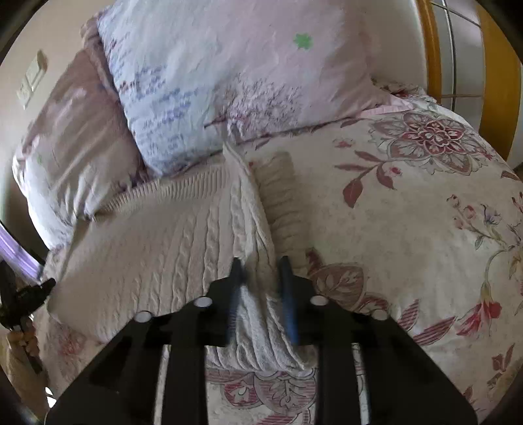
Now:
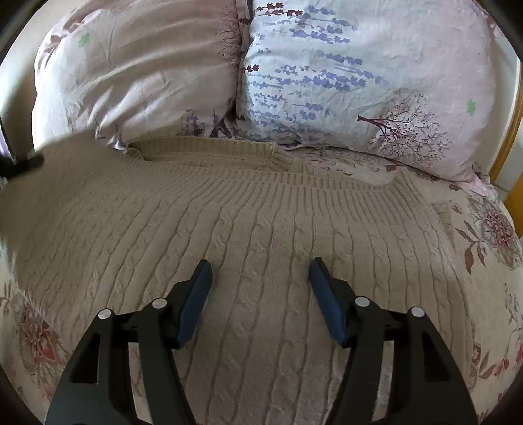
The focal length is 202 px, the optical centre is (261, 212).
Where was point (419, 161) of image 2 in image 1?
[283, 124]
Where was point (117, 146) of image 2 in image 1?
[89, 217]
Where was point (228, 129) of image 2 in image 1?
[142, 178]
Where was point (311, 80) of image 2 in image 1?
[161, 123]
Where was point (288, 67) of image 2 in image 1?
[148, 122]
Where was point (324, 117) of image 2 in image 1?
[182, 141]
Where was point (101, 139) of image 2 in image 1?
[79, 216]
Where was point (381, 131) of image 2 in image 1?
[230, 123]
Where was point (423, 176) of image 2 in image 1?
[302, 132]
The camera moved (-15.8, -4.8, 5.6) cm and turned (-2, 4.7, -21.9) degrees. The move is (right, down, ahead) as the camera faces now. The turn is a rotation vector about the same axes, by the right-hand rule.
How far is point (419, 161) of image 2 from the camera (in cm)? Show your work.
In image 1: (283, 124)
Lens distortion: too large to triangulate
Depth by eye ≈ 20.5 cm
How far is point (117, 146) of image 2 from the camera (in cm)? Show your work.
In image 1: (89, 217)
Lens distortion: too large to triangulate
Depth by eye ≈ 21.9 cm
